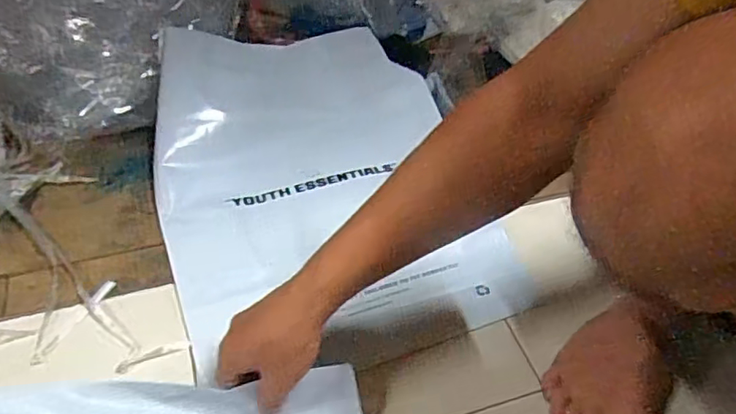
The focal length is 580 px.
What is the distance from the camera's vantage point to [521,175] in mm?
412

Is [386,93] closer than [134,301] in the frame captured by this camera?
No

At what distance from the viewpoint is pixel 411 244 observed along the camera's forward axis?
16.78 inches

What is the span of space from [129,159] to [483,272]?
423mm

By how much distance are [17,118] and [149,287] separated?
0.282 metres

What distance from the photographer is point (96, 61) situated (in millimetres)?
683

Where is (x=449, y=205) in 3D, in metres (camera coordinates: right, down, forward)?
(0.059, -0.001, 0.420)

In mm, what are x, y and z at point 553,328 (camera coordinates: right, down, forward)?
(183, 120, 574)

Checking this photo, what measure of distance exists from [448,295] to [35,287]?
41.2 cm

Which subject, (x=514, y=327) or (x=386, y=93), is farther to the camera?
(x=386, y=93)

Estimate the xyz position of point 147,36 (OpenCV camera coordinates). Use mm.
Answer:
(-267, -206, 699)

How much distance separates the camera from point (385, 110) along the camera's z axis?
0.769 meters

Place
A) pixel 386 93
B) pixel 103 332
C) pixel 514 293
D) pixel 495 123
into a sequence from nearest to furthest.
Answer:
pixel 495 123
pixel 103 332
pixel 514 293
pixel 386 93

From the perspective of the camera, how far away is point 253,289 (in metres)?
0.591

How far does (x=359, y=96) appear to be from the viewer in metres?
0.773

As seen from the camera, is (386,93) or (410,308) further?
(386,93)

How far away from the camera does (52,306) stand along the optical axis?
56.0cm

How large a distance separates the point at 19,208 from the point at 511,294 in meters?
0.531

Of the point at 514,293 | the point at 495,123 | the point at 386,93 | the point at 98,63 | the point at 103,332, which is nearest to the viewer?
the point at 495,123

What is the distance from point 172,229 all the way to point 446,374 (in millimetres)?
318

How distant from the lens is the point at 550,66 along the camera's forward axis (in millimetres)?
377

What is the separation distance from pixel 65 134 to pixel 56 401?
0.316 metres

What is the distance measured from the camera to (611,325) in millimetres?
560
